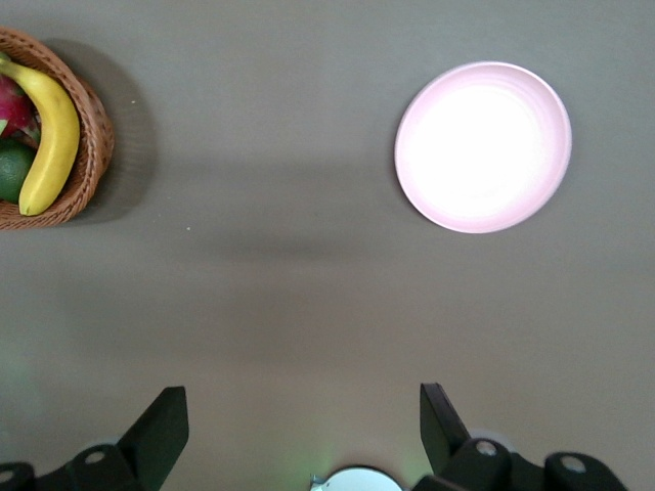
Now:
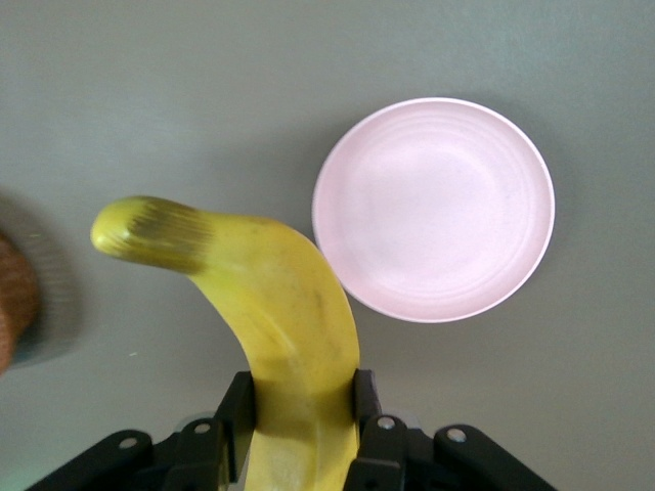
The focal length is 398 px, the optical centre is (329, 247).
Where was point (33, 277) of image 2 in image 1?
[112, 140]
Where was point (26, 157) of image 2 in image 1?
[150, 30]
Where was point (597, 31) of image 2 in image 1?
[616, 49]
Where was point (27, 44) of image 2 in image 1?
out of view
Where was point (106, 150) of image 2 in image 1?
[231, 43]
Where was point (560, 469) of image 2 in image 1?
[514, 369]
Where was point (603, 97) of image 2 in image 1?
[609, 94]
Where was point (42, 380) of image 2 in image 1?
[81, 241]
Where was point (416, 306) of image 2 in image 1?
[450, 218]
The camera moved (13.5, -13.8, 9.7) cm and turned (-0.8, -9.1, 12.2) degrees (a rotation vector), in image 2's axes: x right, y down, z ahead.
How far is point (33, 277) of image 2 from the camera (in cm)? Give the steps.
In image 1: (112, 140)
Lens distortion: small
Without the rotation = (112, 140) rotated by (0.8, 9.1, -12.2) degrees = (171, 181)
Shift in x = 171 - 33 = 138 px
Pixels from centre = 171 - 329 = -158 px
Depth = (focal length * move right - pixels from centre * move ahead) / shift = (398 * 13.5 - (-158) * 9.7) / 138 = (5373 - (-1532.6)) / 138 = 6905.6 / 138 = 50.0 cm
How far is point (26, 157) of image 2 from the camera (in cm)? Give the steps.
In image 1: (150, 30)
Lens distortion: small
Without the rotation = (150, 30) rotated by (0.8, 9.1, -12.2) degrees = (181, 71)
Shift in x = 181 - 26 = 155 px
Pixels from centre = 181 - 329 = -148 px
Depth = (focal length * move right - pixels from centre * move ahead) / shift = (398 * 13.5 - (-148) * 9.7) / 155 = (5373 - (-1435.6)) / 155 = 6808.6 / 155 = 43.9 cm
